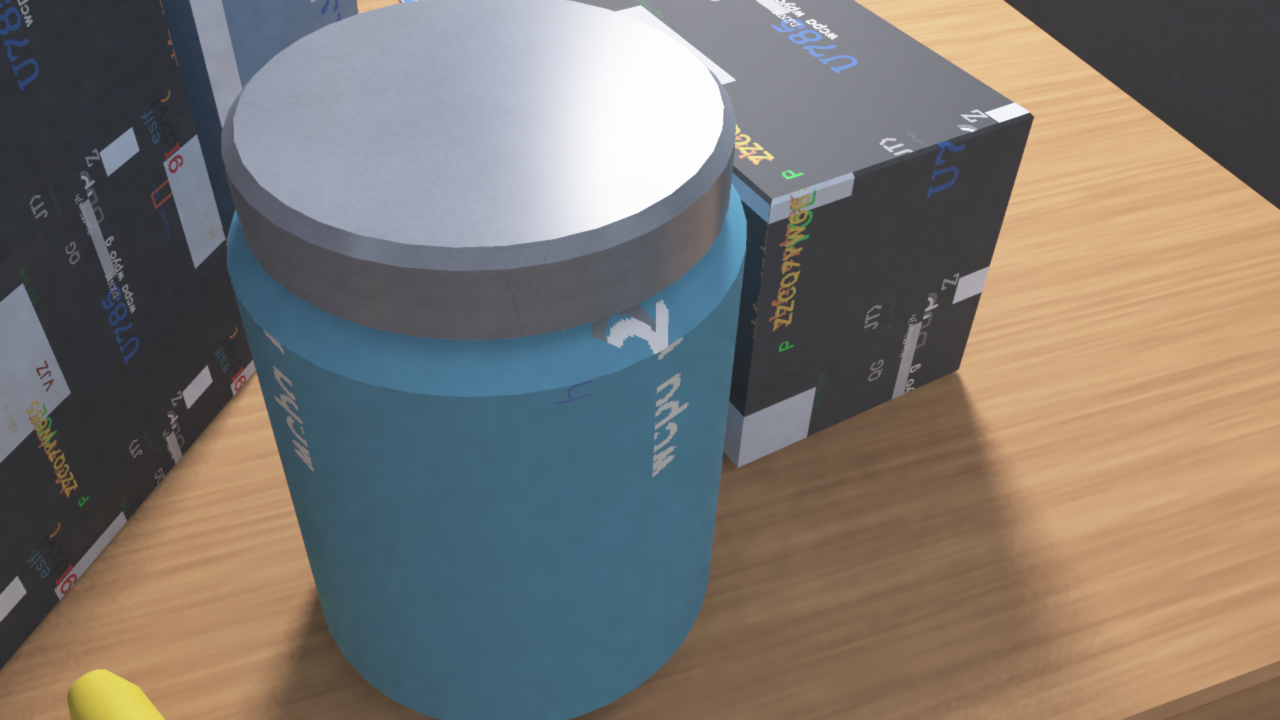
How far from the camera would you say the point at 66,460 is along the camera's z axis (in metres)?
0.217

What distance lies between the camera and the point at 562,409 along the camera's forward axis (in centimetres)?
15.0

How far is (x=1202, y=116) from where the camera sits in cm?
49.3

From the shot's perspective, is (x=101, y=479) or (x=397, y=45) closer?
(x=397, y=45)

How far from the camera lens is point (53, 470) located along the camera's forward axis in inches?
8.45

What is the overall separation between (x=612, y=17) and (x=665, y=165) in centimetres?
4.3

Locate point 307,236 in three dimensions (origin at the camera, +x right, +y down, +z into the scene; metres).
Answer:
(-0.041, -0.015, 0.139)

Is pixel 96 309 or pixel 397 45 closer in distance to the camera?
pixel 397 45

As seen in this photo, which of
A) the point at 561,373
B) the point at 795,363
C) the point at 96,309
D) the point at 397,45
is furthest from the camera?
the point at 795,363

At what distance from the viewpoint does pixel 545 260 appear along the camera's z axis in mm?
137

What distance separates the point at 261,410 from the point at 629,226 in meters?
0.154

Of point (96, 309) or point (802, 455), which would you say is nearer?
point (96, 309)

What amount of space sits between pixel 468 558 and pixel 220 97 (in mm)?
141

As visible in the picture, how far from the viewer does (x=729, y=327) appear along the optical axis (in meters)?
0.171

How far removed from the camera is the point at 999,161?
0.236 meters

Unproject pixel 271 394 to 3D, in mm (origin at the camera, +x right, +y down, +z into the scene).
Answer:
(-54, 5, 167)

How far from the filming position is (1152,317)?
11.78 inches

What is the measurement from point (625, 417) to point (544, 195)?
0.108ft

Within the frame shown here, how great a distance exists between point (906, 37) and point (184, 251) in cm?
16.3

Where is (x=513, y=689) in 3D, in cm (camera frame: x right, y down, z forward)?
(-2.1, 5.6, 19.4)

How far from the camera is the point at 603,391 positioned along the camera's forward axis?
0.496 ft

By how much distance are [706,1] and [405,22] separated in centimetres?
10.7

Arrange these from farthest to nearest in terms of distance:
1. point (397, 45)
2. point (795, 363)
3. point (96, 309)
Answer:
point (795, 363), point (96, 309), point (397, 45)
